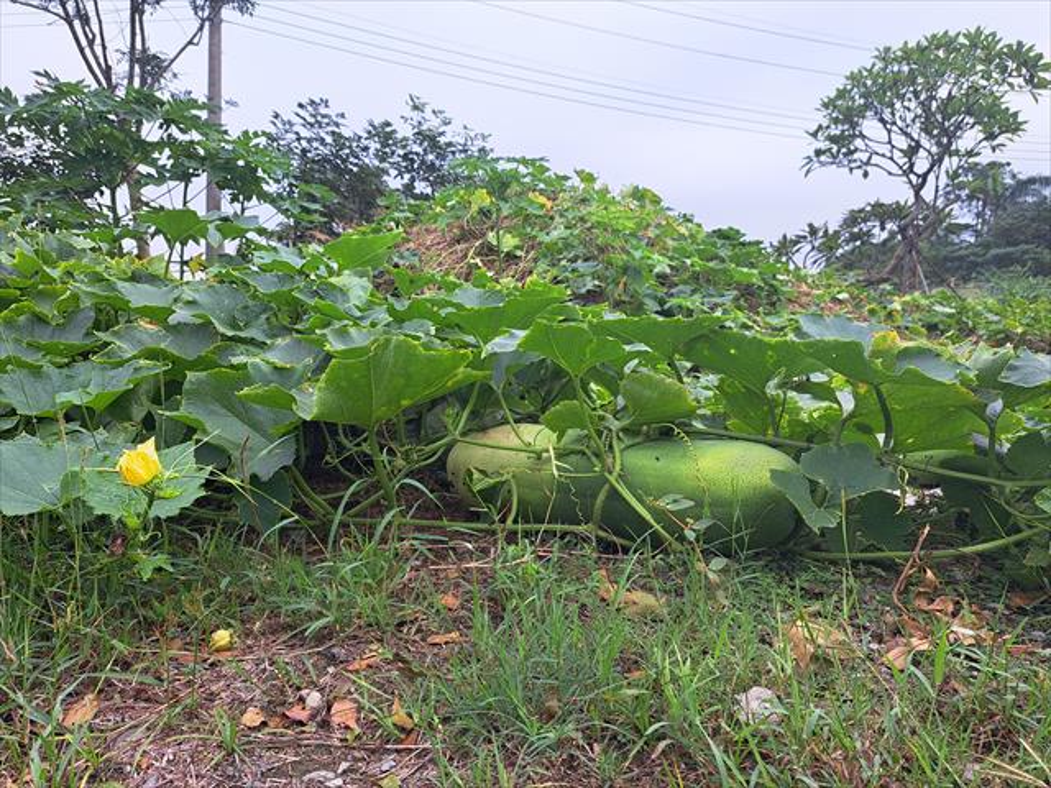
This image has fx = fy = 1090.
[request] Grasp planning: width of the gourd stem @ (927, 554)? [cm] Digits only.
[reply] 1
[request] Please work out how wide the vine stem @ (491, 527) is. [cm] Digits only.
[reply] 1
[request] If you measured the longest edge of the large green gourd @ (649, 481) and of the green leaf @ (386, 381), which would be greater?
[reply] large green gourd
[request] What is the depth value of the large green gourd @ (649, 481)? [cm] Digits only.
[reply] 156
